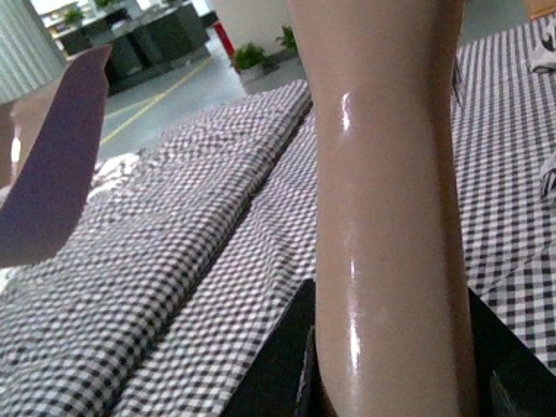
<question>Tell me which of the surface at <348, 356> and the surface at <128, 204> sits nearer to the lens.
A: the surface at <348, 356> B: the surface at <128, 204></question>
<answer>A: the surface at <348, 356></answer>
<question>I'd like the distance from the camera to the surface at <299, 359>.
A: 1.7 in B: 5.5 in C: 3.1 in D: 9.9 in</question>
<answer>C: 3.1 in</answer>
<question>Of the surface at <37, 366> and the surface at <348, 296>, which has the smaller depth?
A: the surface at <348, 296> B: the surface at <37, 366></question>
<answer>A: the surface at <348, 296></answer>
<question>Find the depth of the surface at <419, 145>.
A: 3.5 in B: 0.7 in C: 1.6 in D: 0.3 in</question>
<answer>A: 3.5 in</answer>
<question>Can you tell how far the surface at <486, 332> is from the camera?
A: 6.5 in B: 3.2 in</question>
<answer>B: 3.2 in</answer>
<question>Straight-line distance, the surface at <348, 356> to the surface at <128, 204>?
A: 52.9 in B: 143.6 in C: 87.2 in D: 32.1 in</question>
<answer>A: 52.9 in</answer>
